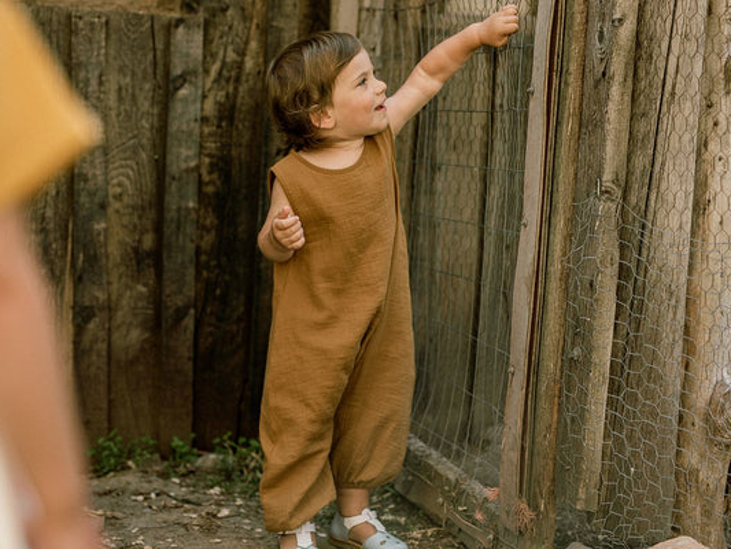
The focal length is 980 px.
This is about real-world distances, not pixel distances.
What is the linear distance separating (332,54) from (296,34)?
100cm

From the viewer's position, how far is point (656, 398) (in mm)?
2822

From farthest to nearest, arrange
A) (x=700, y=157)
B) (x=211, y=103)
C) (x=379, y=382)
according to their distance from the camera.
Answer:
(x=211, y=103) > (x=379, y=382) > (x=700, y=157)

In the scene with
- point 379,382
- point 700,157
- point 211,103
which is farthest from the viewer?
point 211,103

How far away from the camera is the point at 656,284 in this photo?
9.12 feet

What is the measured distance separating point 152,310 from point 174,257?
24 cm

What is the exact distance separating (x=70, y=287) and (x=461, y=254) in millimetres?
1564

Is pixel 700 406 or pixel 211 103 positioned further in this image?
pixel 211 103

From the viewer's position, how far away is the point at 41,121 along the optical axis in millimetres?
854

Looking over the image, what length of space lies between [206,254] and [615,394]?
182cm

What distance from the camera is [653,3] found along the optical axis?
8.93ft

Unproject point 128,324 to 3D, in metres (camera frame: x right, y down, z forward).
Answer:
(-0.96, 0.20, 3.98)

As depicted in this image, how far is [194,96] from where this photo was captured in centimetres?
390

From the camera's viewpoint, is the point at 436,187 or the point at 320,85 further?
the point at 436,187

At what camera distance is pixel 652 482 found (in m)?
2.85

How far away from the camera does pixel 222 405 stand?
13.6 ft

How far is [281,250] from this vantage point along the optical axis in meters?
3.08

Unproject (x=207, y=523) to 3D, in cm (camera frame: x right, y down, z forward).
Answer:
(-58, 91, 361)

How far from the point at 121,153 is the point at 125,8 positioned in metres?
0.57

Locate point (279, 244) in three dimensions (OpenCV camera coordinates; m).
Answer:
(-0.27, -0.09, 3.06)

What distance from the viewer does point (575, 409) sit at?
2915mm

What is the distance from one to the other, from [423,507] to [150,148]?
5.76 ft

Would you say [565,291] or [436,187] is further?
[436,187]
